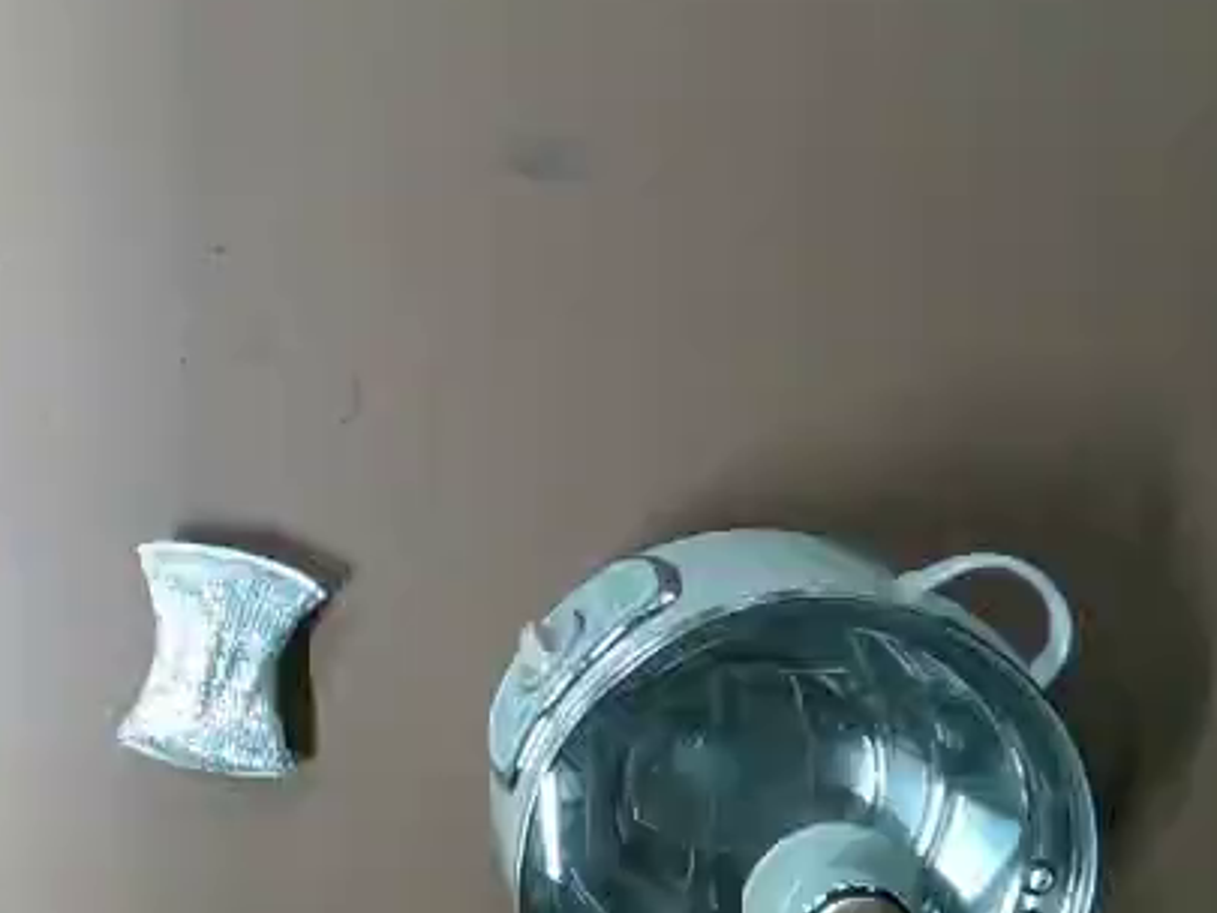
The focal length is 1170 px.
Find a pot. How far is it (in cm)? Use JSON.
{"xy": [758, 734], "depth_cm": 59.2}
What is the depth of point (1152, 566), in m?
0.59
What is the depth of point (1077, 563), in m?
0.59
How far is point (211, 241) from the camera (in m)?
0.56
